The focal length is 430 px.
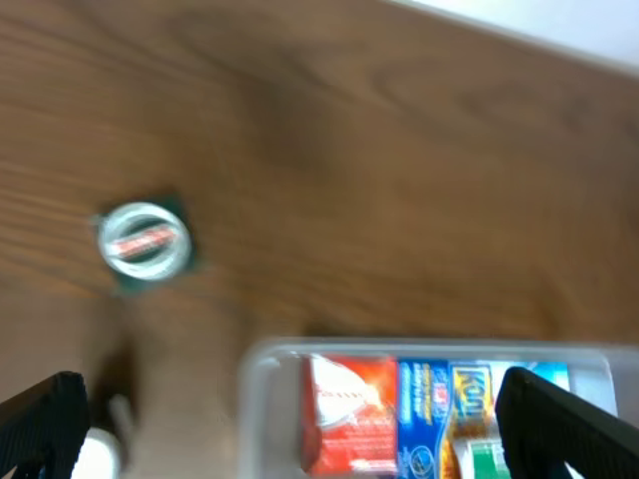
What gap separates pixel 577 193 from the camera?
0.499 metres

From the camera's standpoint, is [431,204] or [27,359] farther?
[431,204]

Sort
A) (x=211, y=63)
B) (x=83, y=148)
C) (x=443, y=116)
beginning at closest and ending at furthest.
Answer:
(x=83, y=148) → (x=211, y=63) → (x=443, y=116)

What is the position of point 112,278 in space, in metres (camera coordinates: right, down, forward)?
(-0.160, 0.030, 0.321)

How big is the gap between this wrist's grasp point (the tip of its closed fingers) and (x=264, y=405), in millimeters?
264

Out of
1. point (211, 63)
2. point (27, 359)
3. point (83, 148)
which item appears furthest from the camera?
point (211, 63)

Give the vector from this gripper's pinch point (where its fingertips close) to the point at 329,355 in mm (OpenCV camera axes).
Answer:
(16, 53, 228)

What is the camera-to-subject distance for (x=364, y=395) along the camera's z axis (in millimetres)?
322

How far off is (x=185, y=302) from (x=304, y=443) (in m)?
0.143

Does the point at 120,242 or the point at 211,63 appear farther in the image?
the point at 211,63

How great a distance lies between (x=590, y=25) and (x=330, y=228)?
0.394 metres

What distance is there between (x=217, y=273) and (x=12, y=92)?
0.720 feet

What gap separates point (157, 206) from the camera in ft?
1.047

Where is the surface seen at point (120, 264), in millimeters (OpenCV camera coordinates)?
(-144, 18, 302)

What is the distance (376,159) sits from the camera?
423 mm

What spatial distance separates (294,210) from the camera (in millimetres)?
384

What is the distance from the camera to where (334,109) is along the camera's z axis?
1.377 ft

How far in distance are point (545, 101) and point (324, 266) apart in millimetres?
339

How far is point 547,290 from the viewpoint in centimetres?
45.5

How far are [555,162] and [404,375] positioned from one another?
31.3 centimetres

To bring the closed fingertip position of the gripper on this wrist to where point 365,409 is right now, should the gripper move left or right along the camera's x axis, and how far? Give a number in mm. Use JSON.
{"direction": "right", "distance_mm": 42}

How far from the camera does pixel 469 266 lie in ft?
1.411

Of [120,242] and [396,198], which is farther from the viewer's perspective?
[396,198]

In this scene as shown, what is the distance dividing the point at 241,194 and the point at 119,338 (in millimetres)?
152

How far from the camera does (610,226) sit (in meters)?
0.504

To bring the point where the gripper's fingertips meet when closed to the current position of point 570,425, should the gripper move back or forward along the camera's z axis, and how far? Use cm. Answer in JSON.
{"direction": "back", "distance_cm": 2.0}

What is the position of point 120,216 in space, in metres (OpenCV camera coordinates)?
(-0.148, -0.017, 0.309)
